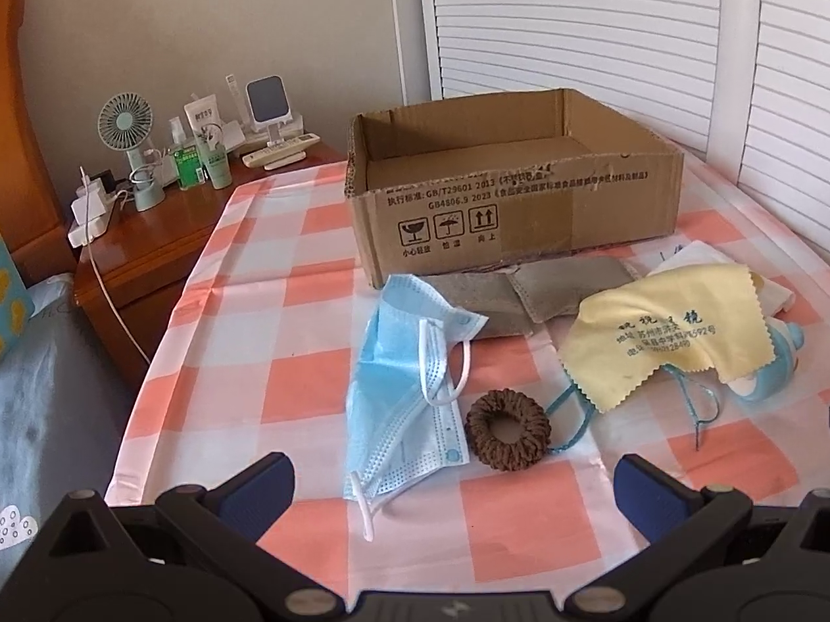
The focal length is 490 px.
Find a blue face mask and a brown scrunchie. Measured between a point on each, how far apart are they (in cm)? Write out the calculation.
Blue face mask: pixel (403, 415), depth ≈ 24.2 cm
Brown scrunchie: pixel (527, 450), depth ≈ 22.5 cm
Gap in the image plane ≈ 6.2 cm
Depth gap = 24.2 − 22.5 = 1.7 cm
Total distance = √(gap in the image plane² + depth gap²) = √(6.2² + 1.7²) = 6.4 cm
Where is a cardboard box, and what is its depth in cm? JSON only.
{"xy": [491, 180], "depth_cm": 31.3}
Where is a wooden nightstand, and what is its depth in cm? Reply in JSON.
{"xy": [148, 254], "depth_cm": 57.7}
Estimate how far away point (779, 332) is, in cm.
22.4
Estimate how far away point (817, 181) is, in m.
0.396
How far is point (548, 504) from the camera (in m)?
0.216
